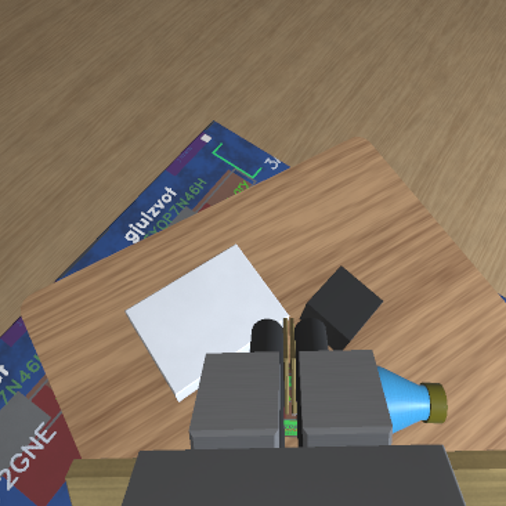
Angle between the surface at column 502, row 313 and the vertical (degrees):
89°
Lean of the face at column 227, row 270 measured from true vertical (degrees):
90°
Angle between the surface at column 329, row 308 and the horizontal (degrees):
1°
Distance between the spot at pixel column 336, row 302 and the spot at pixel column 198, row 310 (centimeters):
11 centimetres
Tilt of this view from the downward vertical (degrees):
24°
